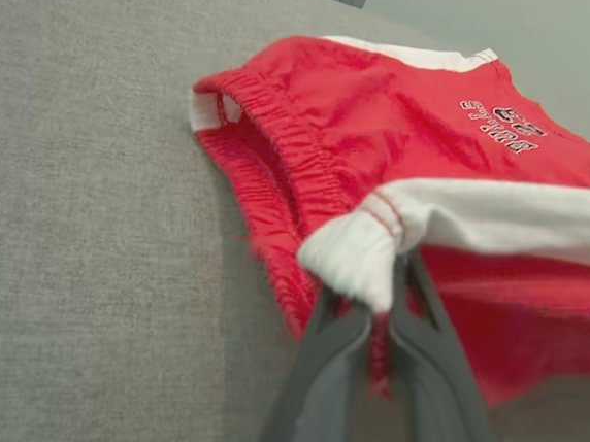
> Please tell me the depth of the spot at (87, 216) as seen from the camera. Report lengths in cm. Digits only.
18.6
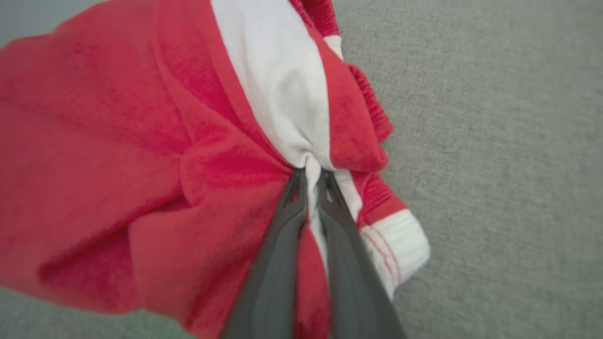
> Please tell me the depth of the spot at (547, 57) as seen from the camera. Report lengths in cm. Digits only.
11.8
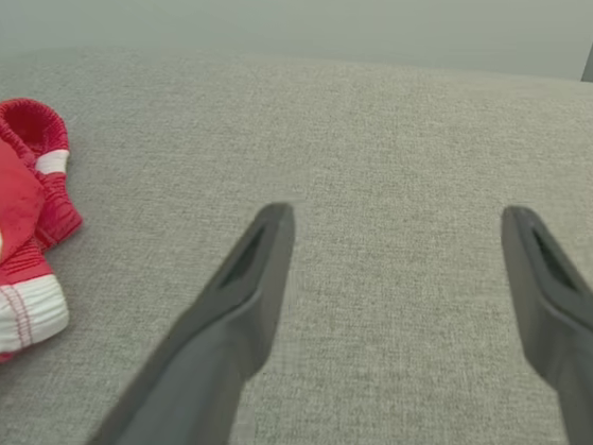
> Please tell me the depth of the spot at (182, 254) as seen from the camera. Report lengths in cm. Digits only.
23.6
